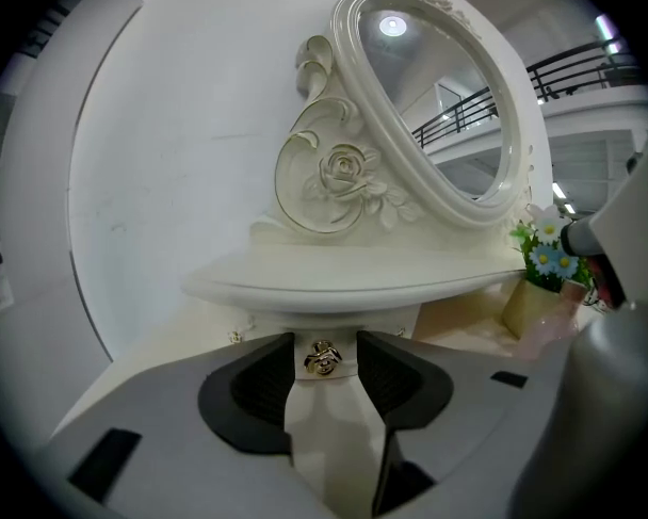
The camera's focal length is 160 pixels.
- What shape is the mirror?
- Oval
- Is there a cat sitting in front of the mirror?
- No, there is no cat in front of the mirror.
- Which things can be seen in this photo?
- A white vanity with a framed mirror and a metallic knob, a pot of artificial-looking flowers, a railing, and a gripper with black fingertips.
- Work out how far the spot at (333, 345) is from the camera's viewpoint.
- about 10.8cm
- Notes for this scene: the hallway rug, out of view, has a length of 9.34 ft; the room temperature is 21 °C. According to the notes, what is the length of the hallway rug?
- 9.34 ft
